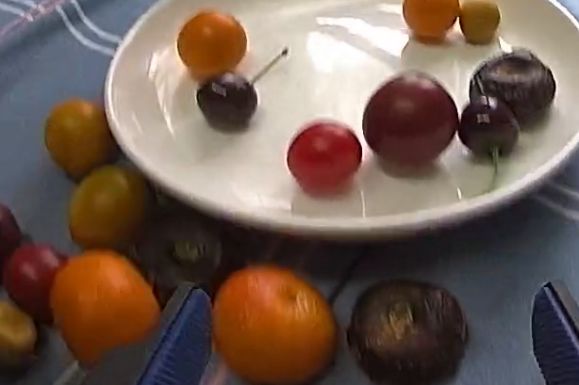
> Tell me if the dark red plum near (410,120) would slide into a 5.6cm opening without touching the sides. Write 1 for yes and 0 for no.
1
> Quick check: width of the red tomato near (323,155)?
3.0cm
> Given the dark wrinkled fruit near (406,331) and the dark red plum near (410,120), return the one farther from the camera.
The dark red plum
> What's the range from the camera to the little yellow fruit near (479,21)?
33.4cm
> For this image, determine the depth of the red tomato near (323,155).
23.6cm
